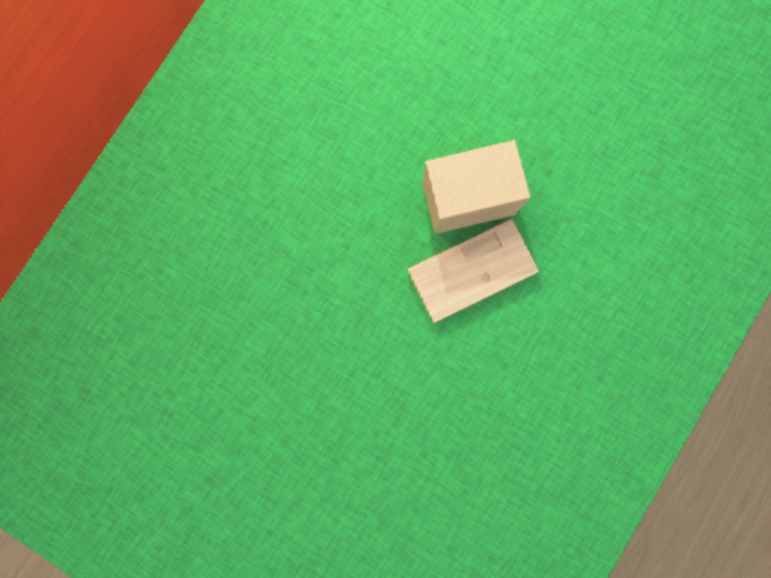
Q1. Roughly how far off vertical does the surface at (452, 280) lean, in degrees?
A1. 90 degrees.

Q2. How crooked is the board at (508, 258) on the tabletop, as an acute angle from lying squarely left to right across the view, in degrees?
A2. 26 degrees.

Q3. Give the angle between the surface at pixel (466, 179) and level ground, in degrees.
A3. 0 degrees.

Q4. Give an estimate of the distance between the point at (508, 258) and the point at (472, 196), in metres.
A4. 0.085 m.

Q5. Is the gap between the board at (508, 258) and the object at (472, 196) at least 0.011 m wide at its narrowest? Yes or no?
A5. No.

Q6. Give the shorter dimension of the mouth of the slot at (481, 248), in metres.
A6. 0.017 m.

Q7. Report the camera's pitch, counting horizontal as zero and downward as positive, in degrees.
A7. 85 degrees.

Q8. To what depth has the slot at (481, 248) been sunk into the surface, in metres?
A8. 0.006 m.

